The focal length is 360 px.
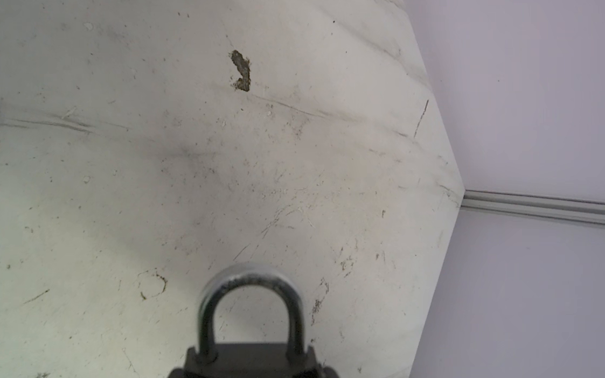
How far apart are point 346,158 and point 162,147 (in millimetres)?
239

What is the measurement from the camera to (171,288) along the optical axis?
259 mm

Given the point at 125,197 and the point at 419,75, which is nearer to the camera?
the point at 125,197

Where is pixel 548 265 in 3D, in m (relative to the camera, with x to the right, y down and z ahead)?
(0.431, 0.128, 0.719)

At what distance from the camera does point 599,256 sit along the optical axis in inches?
27.31

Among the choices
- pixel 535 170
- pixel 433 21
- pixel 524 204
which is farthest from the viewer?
pixel 524 204

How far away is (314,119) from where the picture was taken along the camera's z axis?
1.237ft

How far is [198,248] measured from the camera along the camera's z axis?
10.80 inches

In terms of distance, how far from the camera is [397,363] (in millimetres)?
613

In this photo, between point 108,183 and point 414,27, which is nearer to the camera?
point 108,183

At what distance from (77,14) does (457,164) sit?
2.396 feet

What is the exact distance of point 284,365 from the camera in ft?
0.285

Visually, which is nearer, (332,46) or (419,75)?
(332,46)

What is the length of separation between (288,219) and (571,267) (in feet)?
1.950

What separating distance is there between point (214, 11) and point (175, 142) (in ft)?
0.322

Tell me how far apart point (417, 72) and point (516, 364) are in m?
0.480

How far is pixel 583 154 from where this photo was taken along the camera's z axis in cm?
63.9

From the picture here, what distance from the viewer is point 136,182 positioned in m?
0.229

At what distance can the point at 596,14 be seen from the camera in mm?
460

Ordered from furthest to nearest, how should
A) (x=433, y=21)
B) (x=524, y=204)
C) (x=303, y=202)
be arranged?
(x=524, y=204)
(x=433, y=21)
(x=303, y=202)

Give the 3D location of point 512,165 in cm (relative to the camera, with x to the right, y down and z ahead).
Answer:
(37.4, -4.1, 71.9)

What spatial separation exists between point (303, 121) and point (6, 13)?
9.75 inches

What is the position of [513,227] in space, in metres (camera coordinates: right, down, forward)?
(0.405, 0.070, 0.779)
